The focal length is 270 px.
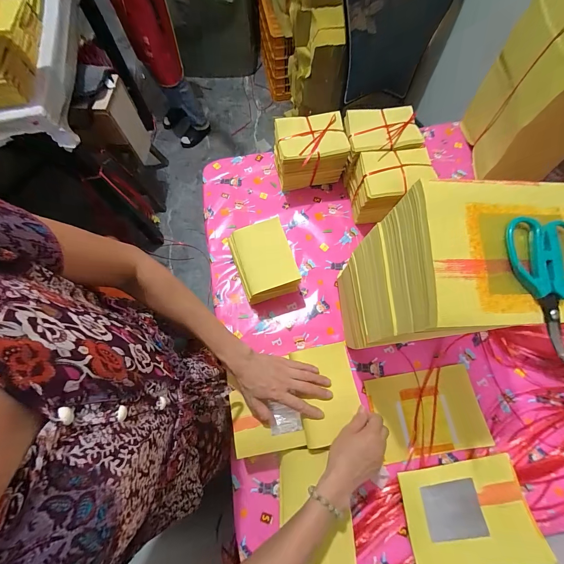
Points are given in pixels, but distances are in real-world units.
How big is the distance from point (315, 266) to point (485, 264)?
0.42m

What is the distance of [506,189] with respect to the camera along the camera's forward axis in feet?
0.99

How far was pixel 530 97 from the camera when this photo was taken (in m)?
0.57

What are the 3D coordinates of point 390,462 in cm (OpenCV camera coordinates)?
(21.7, 36.1, 53.9)

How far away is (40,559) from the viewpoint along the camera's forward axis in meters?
0.16

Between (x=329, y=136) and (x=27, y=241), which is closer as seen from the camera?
(x=27, y=241)

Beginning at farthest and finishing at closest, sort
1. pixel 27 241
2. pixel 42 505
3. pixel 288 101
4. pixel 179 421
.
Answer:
1. pixel 288 101
2. pixel 179 421
3. pixel 27 241
4. pixel 42 505

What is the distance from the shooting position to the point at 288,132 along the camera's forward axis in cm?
65.6

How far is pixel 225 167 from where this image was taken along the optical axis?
30.90 inches

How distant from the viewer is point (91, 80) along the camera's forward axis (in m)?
1.03

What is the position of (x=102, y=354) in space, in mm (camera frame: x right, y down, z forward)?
(-150, 60, 225)

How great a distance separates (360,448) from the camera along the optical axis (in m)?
0.40

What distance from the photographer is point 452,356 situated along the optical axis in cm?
60.4

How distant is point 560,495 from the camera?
1.705ft

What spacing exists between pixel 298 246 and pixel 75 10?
5.882 feet

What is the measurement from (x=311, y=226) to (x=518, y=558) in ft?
2.48

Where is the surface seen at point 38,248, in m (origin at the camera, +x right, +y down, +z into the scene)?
(-0.223, -0.030, 0.247)

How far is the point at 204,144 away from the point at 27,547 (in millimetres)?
1937

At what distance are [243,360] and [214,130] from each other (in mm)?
1719

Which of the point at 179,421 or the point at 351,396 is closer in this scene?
the point at 179,421

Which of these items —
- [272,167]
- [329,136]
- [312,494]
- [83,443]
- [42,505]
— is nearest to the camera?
[42,505]

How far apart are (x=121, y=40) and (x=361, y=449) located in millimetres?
2662

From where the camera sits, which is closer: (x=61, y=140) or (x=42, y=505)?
(x=42, y=505)
